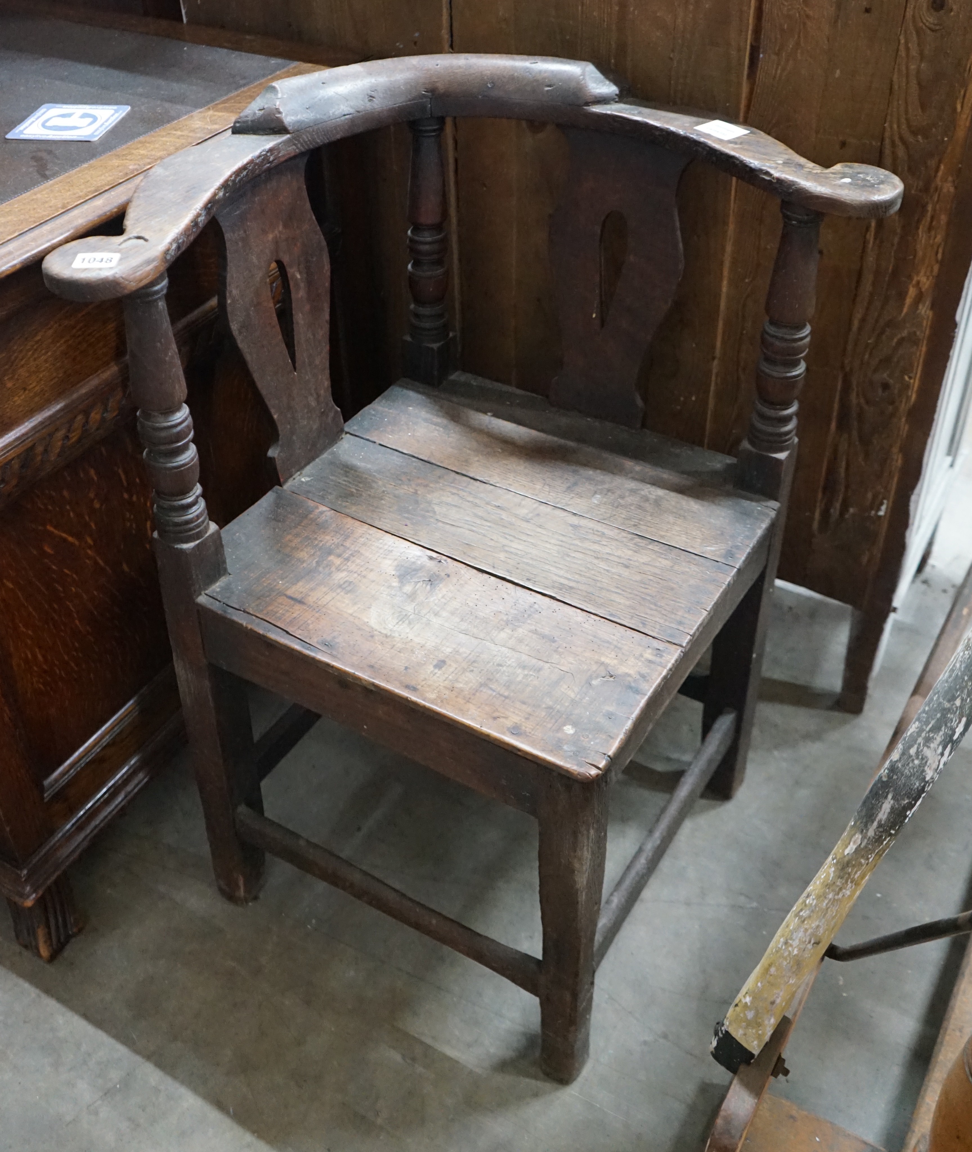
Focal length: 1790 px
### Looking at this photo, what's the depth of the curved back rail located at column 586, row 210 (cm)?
Close to 160.4 cm.

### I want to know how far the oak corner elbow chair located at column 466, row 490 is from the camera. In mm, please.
1590 mm.

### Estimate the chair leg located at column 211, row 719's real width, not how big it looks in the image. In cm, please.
I'd estimate 5.6 cm.

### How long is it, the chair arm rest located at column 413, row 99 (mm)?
It's about 705 mm long.

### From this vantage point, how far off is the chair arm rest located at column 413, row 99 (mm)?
Depth: 1566 mm.

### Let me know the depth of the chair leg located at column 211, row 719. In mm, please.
I'd estimate 1586 mm.

